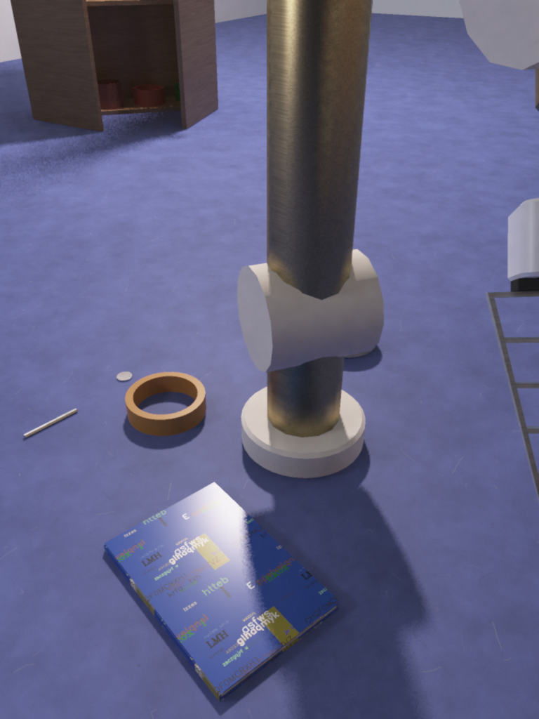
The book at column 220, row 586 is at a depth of 55.0 cm.
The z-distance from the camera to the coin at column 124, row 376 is 82.3 cm.
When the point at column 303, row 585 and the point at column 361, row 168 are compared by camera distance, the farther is the point at column 361, row 168.
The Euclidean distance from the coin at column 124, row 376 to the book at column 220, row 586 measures 35.4 cm.
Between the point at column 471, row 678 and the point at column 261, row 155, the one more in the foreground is the point at column 471, row 678.
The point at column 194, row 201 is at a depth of 136.9 cm.
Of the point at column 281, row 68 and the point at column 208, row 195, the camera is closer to the point at column 281, row 68.
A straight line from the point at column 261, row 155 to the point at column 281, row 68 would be 120.3 cm long.
